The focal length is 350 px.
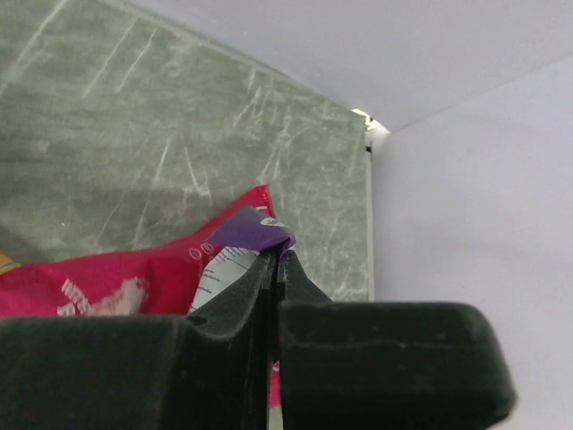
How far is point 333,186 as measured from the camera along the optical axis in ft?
1.31

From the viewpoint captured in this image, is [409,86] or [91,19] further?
[409,86]

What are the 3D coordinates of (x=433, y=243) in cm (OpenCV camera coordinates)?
(16.1, 3.5, 40.3)

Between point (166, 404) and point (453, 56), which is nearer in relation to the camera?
point (166, 404)

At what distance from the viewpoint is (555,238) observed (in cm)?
30.5

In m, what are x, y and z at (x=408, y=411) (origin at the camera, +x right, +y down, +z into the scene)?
(0.009, 0.016, 0.028)

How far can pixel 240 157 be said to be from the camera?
0.34 m

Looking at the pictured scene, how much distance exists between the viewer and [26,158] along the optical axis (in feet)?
0.77

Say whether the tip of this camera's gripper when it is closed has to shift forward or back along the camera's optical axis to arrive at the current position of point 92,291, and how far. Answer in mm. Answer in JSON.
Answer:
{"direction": "forward", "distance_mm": 28}

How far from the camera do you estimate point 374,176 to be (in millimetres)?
474

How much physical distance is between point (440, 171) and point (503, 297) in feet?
0.51

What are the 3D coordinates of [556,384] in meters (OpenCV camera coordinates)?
(0.217, 0.142, 0.288)

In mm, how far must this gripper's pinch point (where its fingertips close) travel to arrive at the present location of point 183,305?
99

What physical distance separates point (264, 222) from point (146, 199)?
0.15 metres

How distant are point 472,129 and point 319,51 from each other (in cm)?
19.0

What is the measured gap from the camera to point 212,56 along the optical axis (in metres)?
0.34

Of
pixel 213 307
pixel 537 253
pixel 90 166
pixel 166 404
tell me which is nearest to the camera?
pixel 166 404

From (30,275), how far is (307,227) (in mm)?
244

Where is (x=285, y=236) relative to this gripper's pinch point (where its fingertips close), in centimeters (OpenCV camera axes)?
(0.0, -0.7, 0.0)

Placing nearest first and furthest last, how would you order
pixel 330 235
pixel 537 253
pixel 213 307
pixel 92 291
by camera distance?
pixel 213 307 < pixel 92 291 < pixel 537 253 < pixel 330 235

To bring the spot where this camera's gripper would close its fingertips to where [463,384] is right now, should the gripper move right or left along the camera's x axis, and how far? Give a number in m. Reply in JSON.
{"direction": "right", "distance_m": 0.017}

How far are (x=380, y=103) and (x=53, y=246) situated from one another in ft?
1.19

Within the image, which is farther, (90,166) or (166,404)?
(90,166)

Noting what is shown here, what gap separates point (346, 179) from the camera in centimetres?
41.4

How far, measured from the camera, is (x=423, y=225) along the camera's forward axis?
1.376 feet

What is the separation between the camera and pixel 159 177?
0.29 metres

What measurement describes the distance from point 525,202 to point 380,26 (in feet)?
0.69
